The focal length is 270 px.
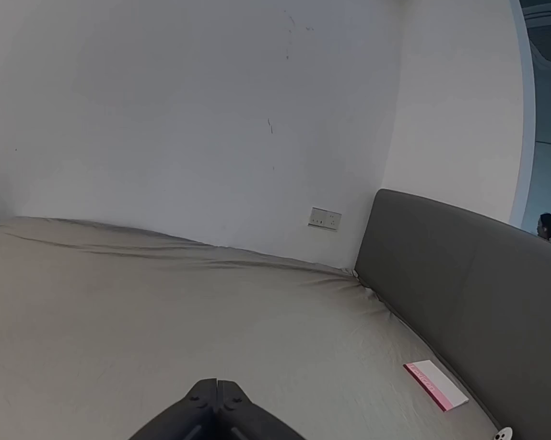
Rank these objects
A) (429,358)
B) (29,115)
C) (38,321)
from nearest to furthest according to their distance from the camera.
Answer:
(38,321) < (429,358) < (29,115)

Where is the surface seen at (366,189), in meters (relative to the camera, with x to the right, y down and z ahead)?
(0.514, -0.182, 1.515)

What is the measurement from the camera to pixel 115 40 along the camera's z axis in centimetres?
106.1

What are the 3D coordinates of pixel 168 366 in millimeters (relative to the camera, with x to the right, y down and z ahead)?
(-212, 298, 467)

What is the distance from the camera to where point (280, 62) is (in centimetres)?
128.4

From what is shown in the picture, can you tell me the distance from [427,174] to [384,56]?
77.2cm

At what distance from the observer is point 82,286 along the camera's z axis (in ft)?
2.13

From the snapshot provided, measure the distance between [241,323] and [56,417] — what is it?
534 mm

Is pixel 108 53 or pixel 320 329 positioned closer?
pixel 320 329

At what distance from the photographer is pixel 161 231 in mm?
1308

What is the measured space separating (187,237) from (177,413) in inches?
52.79

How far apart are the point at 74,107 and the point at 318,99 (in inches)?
49.05

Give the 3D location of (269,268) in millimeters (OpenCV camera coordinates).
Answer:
(-26, 220, 1241)

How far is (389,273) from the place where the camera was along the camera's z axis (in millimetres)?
1234

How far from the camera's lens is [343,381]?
1.905ft

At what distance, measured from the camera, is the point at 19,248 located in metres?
0.73

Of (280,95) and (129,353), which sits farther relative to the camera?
(280,95)

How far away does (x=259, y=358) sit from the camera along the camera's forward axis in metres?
0.59

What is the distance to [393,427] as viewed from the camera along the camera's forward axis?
1.490ft

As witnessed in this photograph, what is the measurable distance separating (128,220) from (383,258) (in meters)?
1.30

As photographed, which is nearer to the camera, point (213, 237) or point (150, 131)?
point (150, 131)

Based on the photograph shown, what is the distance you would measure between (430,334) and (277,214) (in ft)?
3.00

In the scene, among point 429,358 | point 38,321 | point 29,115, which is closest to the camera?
point 38,321
